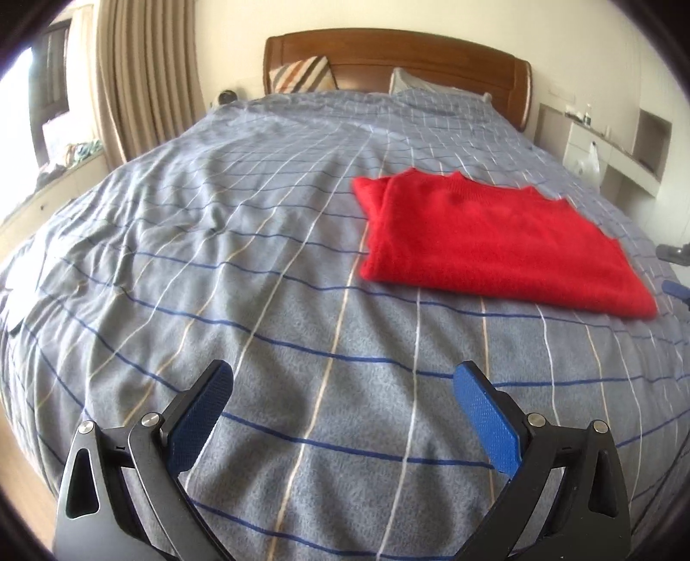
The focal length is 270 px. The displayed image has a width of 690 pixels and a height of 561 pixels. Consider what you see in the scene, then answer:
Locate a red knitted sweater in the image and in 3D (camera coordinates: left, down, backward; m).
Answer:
(487,242), at (-0.127, -0.039, -0.205)

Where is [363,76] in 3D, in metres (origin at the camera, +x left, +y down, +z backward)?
(-0.137, -1.339, -1.302)

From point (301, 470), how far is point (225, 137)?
78.2 centimetres

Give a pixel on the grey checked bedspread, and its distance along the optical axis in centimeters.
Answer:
(259, 268), 19.5 centimeters

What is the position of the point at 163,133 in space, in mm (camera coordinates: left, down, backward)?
(1351, -1157, -1433)

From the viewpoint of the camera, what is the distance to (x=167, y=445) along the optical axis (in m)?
0.053

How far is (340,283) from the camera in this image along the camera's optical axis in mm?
186

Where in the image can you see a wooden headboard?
(388, 56)

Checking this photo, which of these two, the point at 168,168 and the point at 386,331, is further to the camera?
the point at 168,168

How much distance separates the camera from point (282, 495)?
91 millimetres

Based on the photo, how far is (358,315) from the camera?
0.164m

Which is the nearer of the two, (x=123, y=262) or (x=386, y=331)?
(x=386, y=331)

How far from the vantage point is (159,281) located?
0.189m

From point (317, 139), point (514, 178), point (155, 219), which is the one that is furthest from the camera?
point (317, 139)

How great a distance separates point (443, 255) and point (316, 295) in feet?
0.314

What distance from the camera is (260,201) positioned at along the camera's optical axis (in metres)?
0.285

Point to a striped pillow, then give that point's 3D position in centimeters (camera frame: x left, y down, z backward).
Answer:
(302, 78), at (24.6, -130.5, -128.1)

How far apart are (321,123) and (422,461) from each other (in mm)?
840

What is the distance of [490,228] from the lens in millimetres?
230

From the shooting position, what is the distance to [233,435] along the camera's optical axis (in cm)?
10.9

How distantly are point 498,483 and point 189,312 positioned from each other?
213 millimetres
